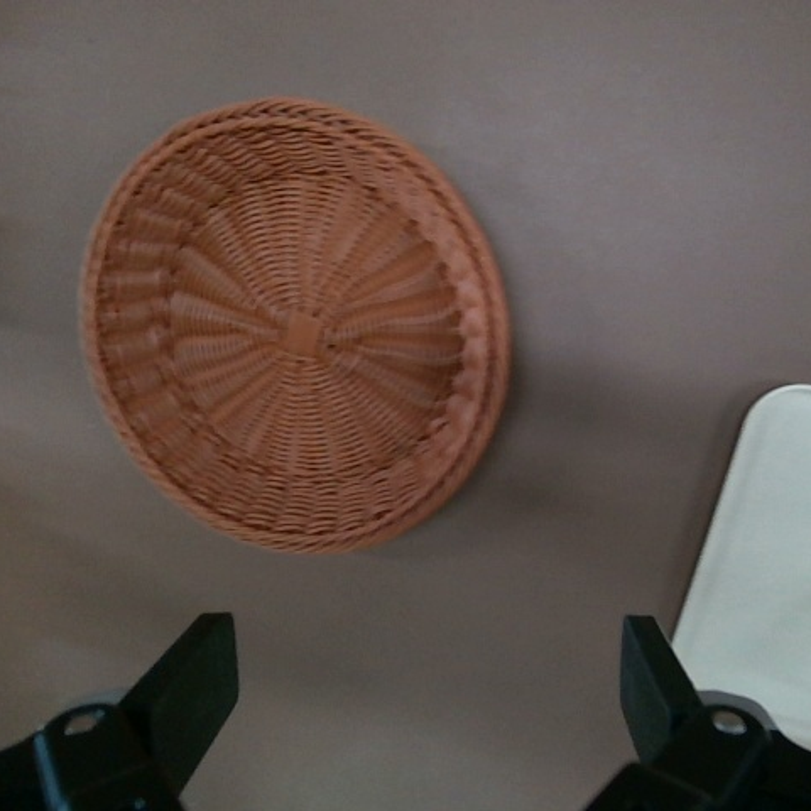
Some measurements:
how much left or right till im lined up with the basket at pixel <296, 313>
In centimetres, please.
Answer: It's 11.7 centimetres to the left.
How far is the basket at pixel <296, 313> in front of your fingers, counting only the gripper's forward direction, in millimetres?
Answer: 315 millimetres forward.
